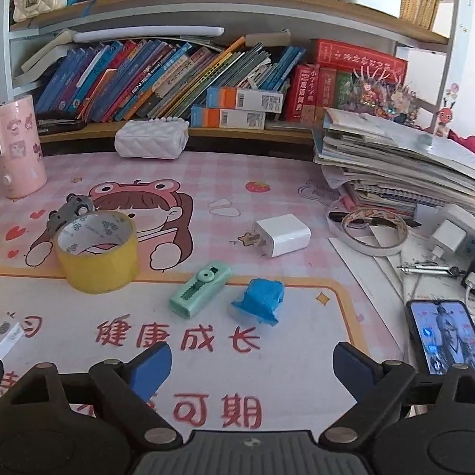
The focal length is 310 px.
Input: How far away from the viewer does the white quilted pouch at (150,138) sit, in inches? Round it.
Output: About 19 in from the camera.
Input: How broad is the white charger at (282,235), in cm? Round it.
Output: It's about 6 cm across.
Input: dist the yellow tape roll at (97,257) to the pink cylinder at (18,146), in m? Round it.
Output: I get 0.32 m.
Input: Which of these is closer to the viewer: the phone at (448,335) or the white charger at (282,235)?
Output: the phone
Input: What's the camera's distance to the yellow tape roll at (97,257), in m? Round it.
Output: I'd say 0.25 m.
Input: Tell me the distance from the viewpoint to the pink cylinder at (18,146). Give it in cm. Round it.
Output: Around 36 cm.
